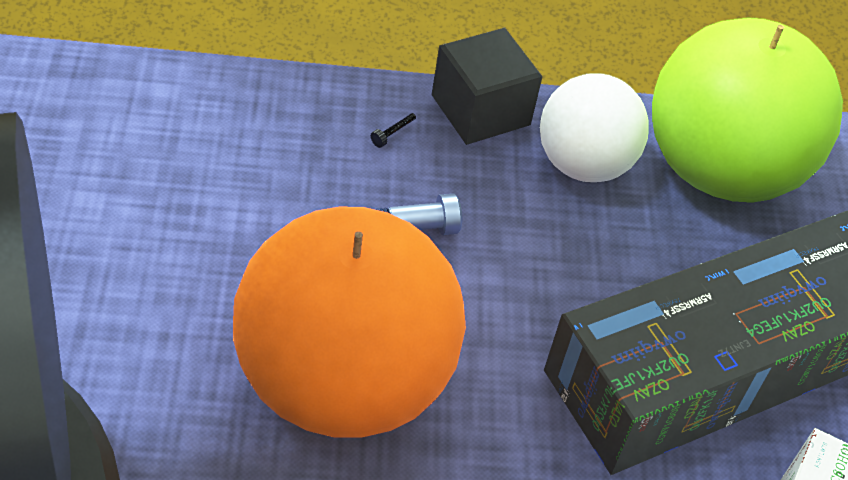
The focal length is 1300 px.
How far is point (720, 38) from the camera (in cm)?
49.0
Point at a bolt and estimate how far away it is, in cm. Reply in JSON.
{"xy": [382, 135], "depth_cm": 51.7}
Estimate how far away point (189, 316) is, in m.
0.461
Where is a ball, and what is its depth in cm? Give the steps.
Position in the image: (594, 128)
Opposite edges: (540, 128), (648, 128)
Span in pixels = 648 - 540 = 108 px
Physical span ≈ 4.1 cm
Distance = focal length · physical span / span in pixels = 1300 · 4.1 / 108 = 49.4 cm
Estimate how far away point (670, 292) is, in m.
0.445
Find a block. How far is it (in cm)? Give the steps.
Position in the image: (485, 85)
Opposite edges: (472, 37), (501, 133)
Span in pixels = √((501 - 472)² + (133 - 37)²) = 100 px
Physical span ≈ 4.1 cm
Distance = focal length · physical span / span in pixels = 1300 · 4.1 / 100 = 53.3 cm
